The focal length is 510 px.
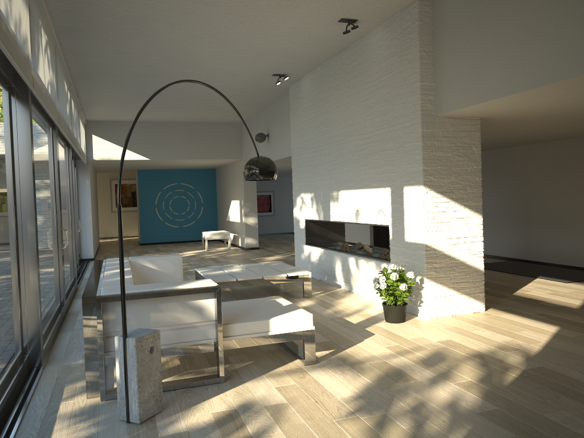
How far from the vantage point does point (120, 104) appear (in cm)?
928

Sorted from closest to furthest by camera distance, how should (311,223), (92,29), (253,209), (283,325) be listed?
(283,325) → (92,29) → (311,223) → (253,209)

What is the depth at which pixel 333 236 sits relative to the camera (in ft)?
26.4

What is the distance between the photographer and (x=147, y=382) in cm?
283

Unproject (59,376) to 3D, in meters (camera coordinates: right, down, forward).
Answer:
(-1.65, 1.17, 3.59)

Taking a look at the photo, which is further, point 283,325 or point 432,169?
point 432,169

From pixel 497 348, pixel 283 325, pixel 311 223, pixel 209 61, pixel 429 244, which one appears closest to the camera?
pixel 283 325

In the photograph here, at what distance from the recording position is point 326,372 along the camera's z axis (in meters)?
3.50

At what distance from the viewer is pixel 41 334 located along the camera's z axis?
3828 mm

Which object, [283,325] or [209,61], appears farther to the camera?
[209,61]

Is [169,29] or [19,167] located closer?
[19,167]

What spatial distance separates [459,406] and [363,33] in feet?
14.0

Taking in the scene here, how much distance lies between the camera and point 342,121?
645 cm

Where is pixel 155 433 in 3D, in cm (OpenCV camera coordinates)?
(-71, 116, 265)

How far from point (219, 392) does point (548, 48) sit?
3.26 metres

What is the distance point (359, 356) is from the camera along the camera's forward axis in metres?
3.81

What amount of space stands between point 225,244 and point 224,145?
8.70ft

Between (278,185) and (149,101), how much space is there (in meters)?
14.2

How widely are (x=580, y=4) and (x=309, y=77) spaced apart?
14.6ft

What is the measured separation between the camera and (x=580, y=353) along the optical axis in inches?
146

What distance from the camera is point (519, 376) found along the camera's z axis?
3283 mm

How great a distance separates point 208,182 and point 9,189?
38.6 feet

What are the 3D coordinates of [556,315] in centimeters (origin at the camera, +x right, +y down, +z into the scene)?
(254, 99, 486)
